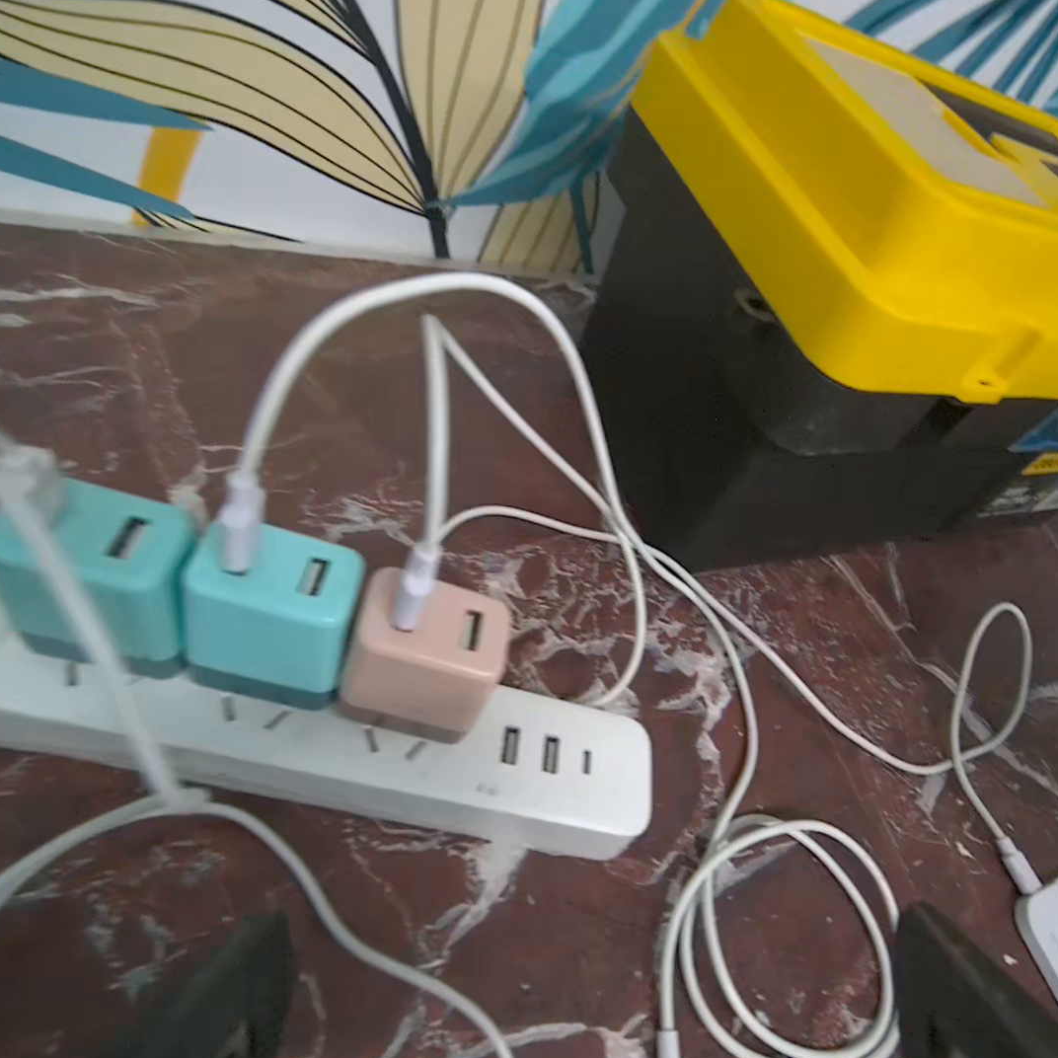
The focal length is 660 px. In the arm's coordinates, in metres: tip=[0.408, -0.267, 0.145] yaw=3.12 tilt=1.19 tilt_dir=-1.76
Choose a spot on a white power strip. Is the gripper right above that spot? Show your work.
White power strip: pixel (546, 783)
Going straight down, the gripper lands at: (413, 1036)
Offset right in the picture ≈ 0.028 m
Offset up in the picture ≈ 0.063 m
Picture right, in the arm's axes = (cos(yaw), sin(yaw)) = (cos(3.12), sin(3.12)) = (-1.000, 0.022)
Picture up, in the arm's axes = (-sin(yaw), cos(yaw)) = (-0.022, -1.000)
Move = offset right × picture right + offset up × picture up = 0.028 × (-1.000, 0.022) + 0.063 × (-0.022, -1.000) = (-0.029, -0.062) m
New position = tip + move = (0.408, -0.267) + (-0.029, -0.062) = (0.379, -0.329) m
Distance to move = √((-0.029)² + (-0.062)²) = 0.068 m
Lined up (within 0.02 m)? 0.068 ≥ 0.02, so no
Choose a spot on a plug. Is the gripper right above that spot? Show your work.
Plug: pixel (421, 679)
Going straight down, the gripper lands at: (413, 1036)
Offset right in the picture ≈ -0.020 m
Offset up in the picture ≈ 0.069 m
Picture right, in the arm's axes = (cos(yaw), sin(yaw)) = (cos(3.12), sin(3.12)) = (-1.000, 0.022)
Picture up, in the arm's axes = (-sin(yaw), cos(yaw)) = (-0.022, -1.000)
Move = offset right × picture right + offset up × picture up = -0.020 × (-1.000, 0.022) + 0.069 × (-0.022, -1.000) = (0.018, -0.069) m
New position = tip + move = (0.408, -0.267) + (0.018, -0.069) = (0.426, -0.336) m
Distance to move = √(0.018² + (-0.069)²) = 0.071 m
Lined up (within 0.02 m)? 0.071 ≥ 0.02, so no
